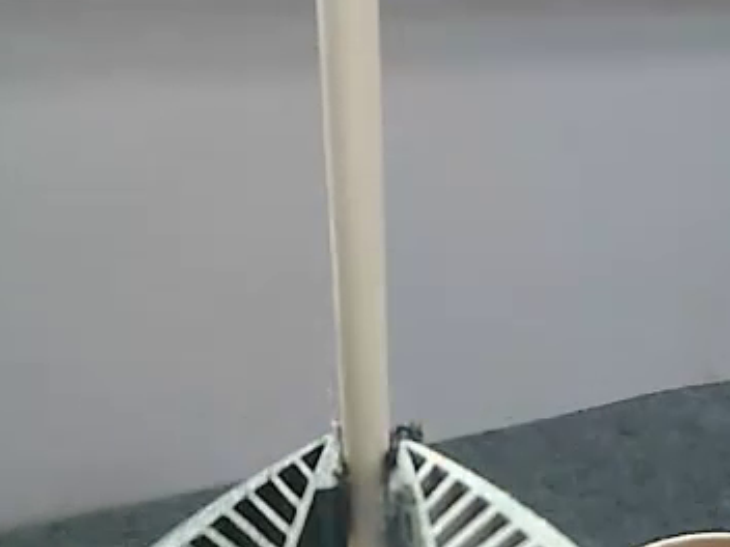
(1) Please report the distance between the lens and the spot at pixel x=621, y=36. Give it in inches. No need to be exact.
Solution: That's 16 in.
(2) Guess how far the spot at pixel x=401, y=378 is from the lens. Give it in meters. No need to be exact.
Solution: 0.47 m from the camera.
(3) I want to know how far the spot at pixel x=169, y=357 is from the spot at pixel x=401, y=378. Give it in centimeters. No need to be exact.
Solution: 12 cm
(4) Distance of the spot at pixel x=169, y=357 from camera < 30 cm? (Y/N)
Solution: N
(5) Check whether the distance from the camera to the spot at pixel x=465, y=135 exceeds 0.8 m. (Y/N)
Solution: N
